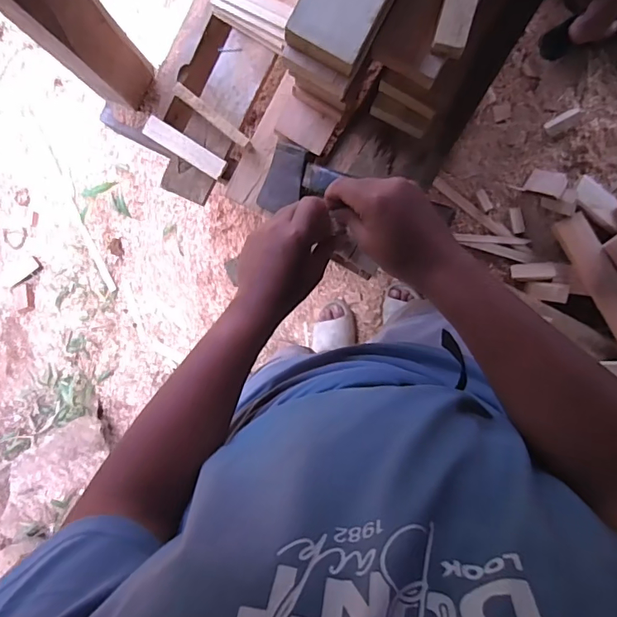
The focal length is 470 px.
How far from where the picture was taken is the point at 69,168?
188.7cm

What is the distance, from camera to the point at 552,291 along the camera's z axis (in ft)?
4.27

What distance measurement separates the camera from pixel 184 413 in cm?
46.0

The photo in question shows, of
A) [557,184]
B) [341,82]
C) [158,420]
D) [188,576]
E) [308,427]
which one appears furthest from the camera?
[557,184]

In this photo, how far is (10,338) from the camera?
6.002 feet

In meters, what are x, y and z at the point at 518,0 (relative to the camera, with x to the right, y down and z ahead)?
(0.310, -0.453, 0.684)

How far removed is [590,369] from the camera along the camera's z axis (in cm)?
36.9

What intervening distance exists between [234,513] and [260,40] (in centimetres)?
67.9

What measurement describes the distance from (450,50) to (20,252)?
6.263 ft

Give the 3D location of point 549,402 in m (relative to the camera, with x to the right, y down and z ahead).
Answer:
(0.196, 0.076, 0.379)

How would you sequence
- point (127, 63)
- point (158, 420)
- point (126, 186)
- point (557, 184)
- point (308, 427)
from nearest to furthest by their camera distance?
point (308, 427), point (158, 420), point (127, 63), point (557, 184), point (126, 186)

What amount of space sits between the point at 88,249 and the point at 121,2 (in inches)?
38.06

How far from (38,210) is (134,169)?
569 mm

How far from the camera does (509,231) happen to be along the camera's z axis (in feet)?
4.46

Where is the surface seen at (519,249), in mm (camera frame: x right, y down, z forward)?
(616, -172, 1355)

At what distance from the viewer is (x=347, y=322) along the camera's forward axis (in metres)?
1.38

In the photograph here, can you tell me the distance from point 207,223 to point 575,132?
1.09 metres

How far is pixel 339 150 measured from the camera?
2.325 ft

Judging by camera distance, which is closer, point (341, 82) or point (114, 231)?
point (341, 82)

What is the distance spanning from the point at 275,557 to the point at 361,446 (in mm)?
104

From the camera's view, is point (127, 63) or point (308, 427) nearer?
point (308, 427)

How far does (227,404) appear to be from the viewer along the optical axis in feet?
1.57

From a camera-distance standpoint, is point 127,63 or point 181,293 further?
point 181,293
